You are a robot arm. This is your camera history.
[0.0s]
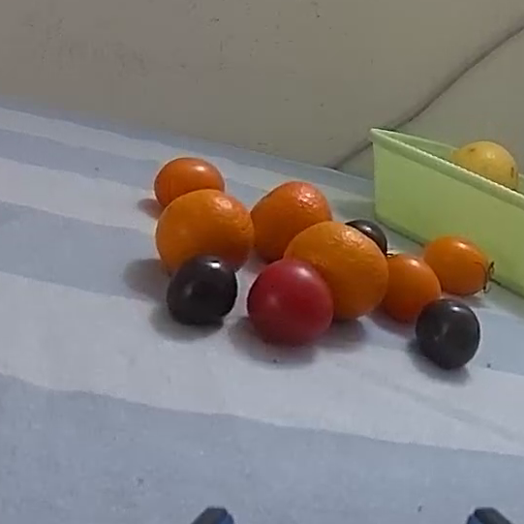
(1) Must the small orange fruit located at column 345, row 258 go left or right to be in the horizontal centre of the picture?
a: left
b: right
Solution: a
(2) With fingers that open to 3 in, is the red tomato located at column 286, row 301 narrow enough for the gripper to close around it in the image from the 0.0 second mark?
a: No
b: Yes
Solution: b
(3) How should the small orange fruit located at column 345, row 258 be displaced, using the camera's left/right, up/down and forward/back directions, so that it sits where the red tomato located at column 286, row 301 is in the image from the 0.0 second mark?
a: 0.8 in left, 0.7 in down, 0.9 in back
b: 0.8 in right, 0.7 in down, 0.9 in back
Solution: a
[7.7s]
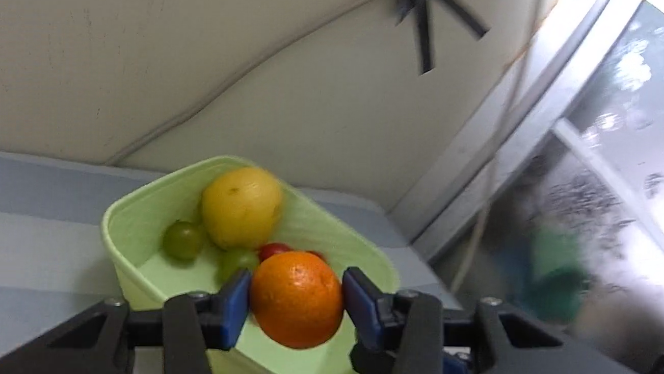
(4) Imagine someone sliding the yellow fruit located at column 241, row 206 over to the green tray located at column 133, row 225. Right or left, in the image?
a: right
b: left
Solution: b
